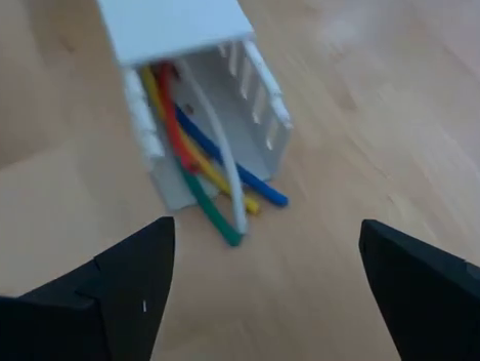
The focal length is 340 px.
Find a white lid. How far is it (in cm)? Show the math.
Location: (165, 24)
Endpoints: (107, 29), (252, 29)
Apparent size = 252 - 107 = 145 px
Real size ≈ 5.4 cm
Depth = focal length * real size / apparent size = 340 * 5.4 / 145 = 12.7 cm
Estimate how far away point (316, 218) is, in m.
0.138
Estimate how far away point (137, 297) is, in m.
0.077
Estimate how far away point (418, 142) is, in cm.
15.9
